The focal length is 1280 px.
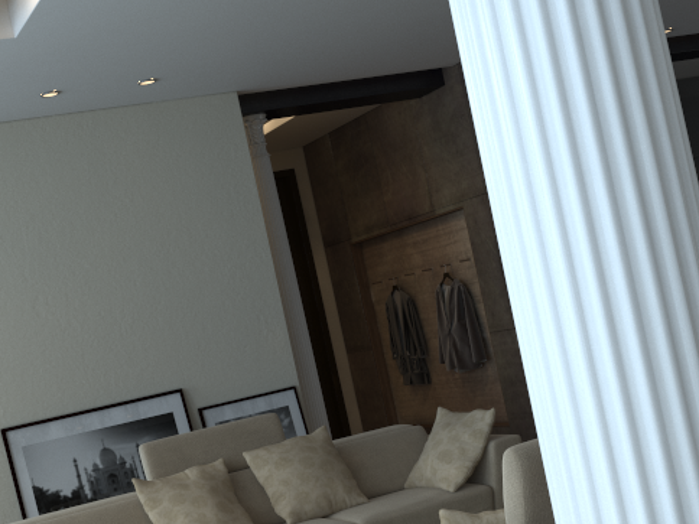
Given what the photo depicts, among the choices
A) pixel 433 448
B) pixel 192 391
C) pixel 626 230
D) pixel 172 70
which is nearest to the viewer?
pixel 626 230

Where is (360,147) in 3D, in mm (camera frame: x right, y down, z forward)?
(88, -968, 11019)

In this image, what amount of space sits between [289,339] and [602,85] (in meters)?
7.58

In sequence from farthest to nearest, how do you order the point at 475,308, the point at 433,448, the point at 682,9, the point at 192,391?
the point at 475,308
the point at 682,9
the point at 192,391
the point at 433,448

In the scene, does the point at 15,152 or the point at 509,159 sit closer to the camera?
the point at 509,159

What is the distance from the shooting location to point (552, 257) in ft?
3.40

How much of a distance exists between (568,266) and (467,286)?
907 centimetres

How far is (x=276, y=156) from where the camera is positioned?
11902mm

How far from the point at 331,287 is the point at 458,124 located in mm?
2852

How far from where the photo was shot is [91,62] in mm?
6921

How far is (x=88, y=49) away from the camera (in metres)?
6.63

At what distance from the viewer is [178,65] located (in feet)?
24.5

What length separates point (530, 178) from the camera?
1.04 metres

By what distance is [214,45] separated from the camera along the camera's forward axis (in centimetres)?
717

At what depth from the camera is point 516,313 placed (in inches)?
43.2

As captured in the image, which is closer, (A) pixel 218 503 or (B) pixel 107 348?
(A) pixel 218 503

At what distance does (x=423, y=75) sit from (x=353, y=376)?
339 centimetres

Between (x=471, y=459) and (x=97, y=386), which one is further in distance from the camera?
(x=97, y=386)

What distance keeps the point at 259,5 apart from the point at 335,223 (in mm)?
5256

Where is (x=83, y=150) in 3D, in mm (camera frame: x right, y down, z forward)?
(-1692, -705, 8107)

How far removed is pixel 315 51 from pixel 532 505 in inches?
196

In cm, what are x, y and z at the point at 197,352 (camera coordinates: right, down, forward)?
(-99, 59, 826)

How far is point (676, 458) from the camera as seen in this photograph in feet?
3.31
